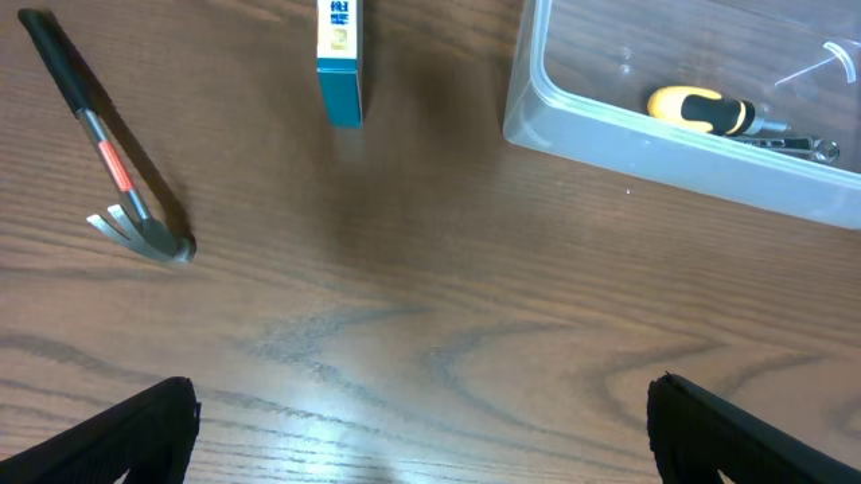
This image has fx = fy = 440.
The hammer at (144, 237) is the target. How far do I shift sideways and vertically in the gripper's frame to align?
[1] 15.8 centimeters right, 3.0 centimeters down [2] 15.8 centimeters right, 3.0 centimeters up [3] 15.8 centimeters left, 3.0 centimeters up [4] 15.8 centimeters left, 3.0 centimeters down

4

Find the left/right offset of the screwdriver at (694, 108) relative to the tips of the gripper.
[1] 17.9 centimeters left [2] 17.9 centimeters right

2

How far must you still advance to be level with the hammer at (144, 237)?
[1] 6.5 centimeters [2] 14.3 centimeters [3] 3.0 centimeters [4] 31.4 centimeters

2

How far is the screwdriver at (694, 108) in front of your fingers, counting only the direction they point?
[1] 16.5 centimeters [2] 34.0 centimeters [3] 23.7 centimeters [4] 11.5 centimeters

3

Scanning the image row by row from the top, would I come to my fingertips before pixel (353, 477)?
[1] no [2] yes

2

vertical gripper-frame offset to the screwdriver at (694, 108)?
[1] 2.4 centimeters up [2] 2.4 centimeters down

1

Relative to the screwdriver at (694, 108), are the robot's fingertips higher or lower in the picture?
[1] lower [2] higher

1

